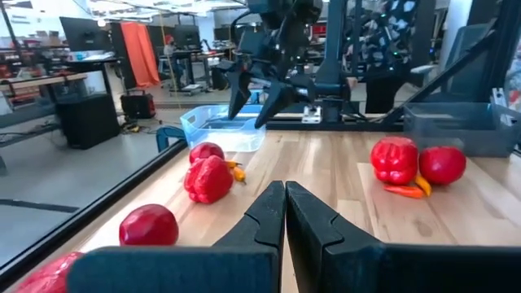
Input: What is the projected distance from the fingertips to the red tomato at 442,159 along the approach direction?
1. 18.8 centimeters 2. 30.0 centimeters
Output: 2
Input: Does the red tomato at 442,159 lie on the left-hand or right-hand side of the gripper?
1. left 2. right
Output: 2
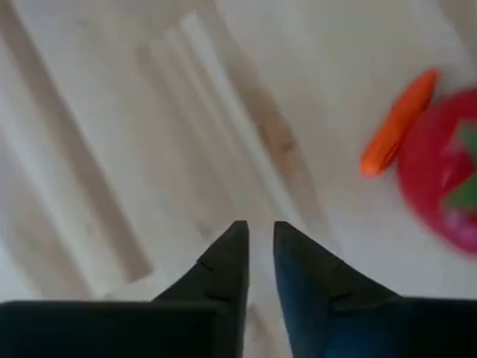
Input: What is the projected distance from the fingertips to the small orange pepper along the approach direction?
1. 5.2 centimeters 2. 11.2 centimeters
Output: 1
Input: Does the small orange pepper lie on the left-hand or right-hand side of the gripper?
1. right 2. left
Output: 1
